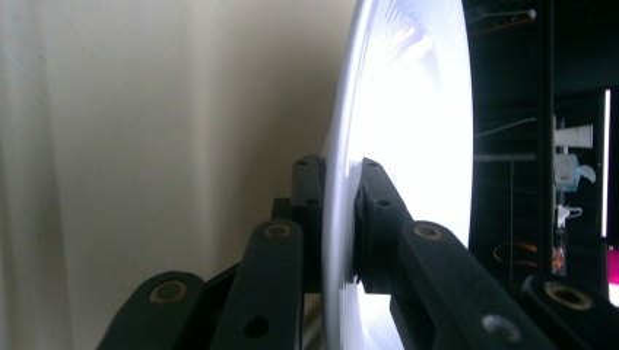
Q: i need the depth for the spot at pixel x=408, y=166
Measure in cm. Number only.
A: 19.8
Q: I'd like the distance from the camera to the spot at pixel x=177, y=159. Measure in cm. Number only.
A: 11.9
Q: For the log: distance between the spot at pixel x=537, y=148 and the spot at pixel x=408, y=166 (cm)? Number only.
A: 101.0
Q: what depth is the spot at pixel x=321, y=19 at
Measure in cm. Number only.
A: 19.0
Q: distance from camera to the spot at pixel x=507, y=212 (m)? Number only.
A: 1.512
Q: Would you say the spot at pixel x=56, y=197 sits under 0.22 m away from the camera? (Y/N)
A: Y.
